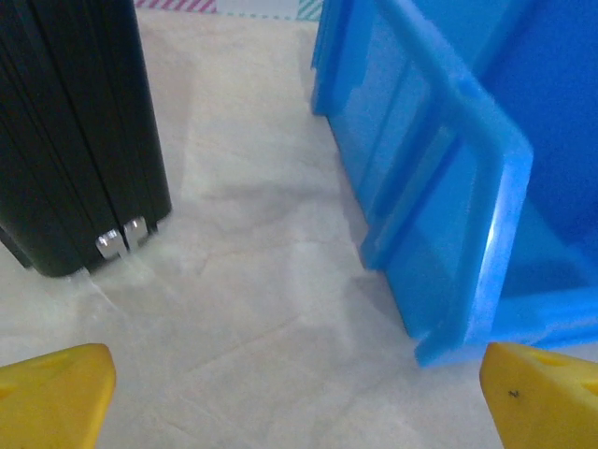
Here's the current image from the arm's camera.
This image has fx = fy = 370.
Q: Distance of the point at (x=194, y=323) from camera < 9 inches? Reply YES or NO.
A: YES.
Q: Guess how far the dark slab located at (x=84, y=140) is from the lens.
A: 4.7 inches.
Q: From the camera's point of view, is the point at (x=16, y=45) or the point at (x=555, y=327) farther away?
A: The point at (x=555, y=327).
Q: Looking at this photo, what's the depth of the point at (x=95, y=123)?
A: 4.7 inches.
Q: does the point at (x=486, y=115) sit further than 8 inches away from the lens
Reply YES or NO.
A: NO.
Q: From the camera's point of view, is the point at (x=412, y=300) or the point at (x=481, y=212) farther away?
A: The point at (x=412, y=300).
